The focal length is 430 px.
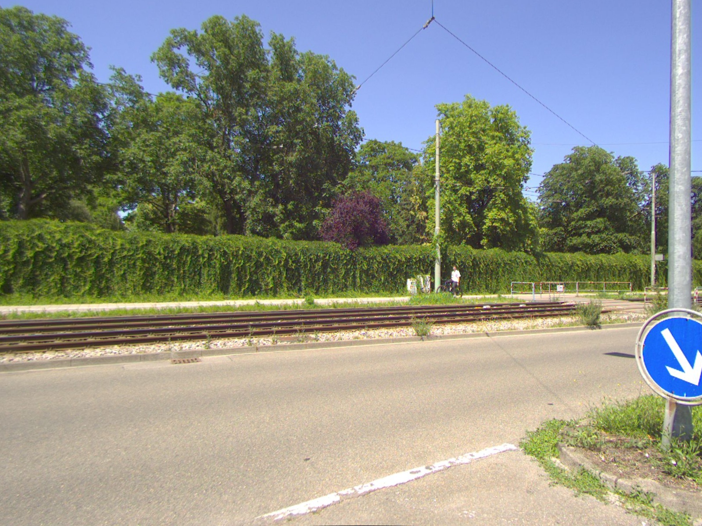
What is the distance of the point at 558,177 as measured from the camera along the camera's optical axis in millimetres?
48959

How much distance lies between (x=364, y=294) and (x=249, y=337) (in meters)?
14.7

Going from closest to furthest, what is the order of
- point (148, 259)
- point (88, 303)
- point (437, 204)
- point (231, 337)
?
point (231, 337) < point (88, 303) < point (148, 259) < point (437, 204)

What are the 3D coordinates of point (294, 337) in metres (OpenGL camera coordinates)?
(-1.21, -1.54, -9.25)

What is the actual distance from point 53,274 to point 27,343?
10.6 meters

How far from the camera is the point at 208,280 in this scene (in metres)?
20.1

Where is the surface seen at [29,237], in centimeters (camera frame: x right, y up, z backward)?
(-1225, 92, -1689)

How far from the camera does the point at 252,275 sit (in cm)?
2123

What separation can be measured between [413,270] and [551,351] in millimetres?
17918

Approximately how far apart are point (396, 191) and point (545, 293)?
73.0 feet

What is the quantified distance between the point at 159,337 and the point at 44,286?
35.9ft

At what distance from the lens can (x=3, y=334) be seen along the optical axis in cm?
933

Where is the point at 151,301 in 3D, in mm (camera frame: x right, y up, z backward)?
(-7848, -1468, -17302)

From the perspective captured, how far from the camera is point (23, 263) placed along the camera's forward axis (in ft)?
55.3

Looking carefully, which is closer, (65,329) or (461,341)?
(461,341)

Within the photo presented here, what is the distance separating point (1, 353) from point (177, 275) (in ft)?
39.0

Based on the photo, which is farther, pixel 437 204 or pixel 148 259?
pixel 437 204

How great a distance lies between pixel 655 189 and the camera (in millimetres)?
38812

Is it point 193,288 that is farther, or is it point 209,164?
point 209,164

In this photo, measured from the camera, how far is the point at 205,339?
8.63 metres

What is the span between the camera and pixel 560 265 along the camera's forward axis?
33168 millimetres

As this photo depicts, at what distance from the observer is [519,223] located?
3196 cm

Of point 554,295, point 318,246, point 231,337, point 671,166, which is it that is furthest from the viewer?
point 671,166
